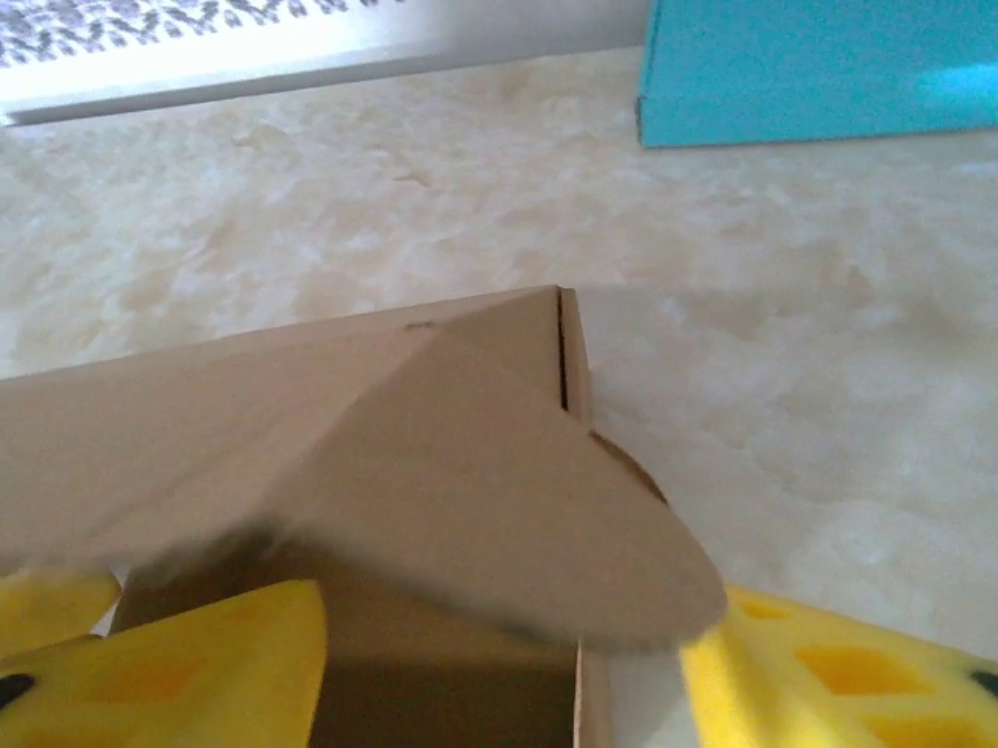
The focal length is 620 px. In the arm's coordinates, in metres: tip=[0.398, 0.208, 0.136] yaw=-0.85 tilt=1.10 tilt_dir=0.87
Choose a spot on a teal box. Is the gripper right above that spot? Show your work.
Teal box: at (760, 70)
Spot straight below the gripper: (608, 716)
Gap right in the image ≈ 0.107 m
Gap up in the image ≈ 0.267 m
Image right, in the arm's axes = (cos(yaw), sin(yaw)) = (cos(-0.85), sin(-0.85)) = (0.660, -0.751)
Image up, in the arm's axes = (-sin(yaw), cos(yaw)) = (0.751, 0.660)
Move = gap right × image right + gap up × image up = 0.107 × (0.660, -0.751) + 0.267 × (0.751, 0.660) = (0.271, 0.096) m
New position = tip + move = (0.398, 0.208) + (0.271, 0.096) = (0.669, 0.304) m
Distance to move = √(0.271² + 0.096²) = 0.288 m
Lined up (within 0.02 m)? 0.288 ≥ 0.02, so no
